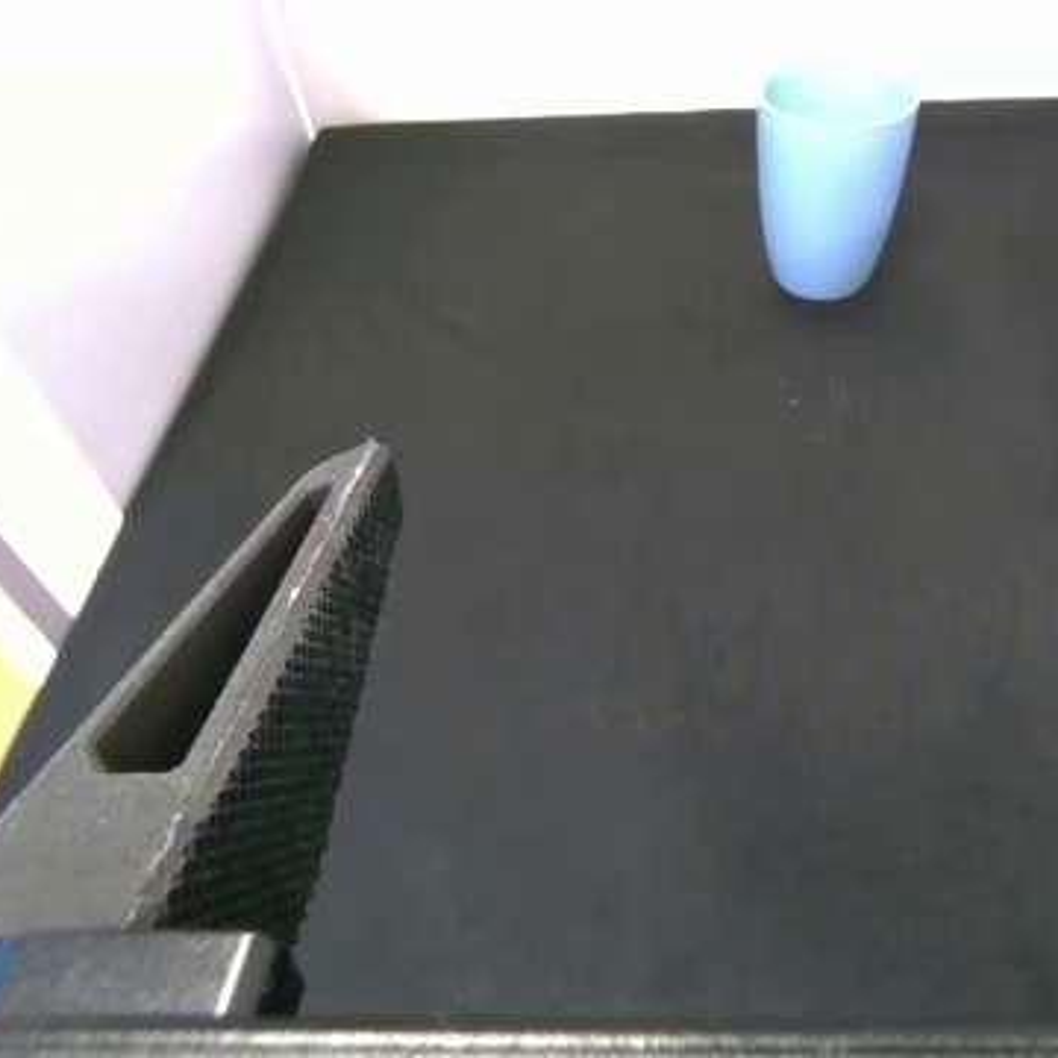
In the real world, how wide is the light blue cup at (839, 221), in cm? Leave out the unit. 7
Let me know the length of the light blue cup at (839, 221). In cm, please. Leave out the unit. 11
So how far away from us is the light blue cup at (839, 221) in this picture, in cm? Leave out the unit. 47
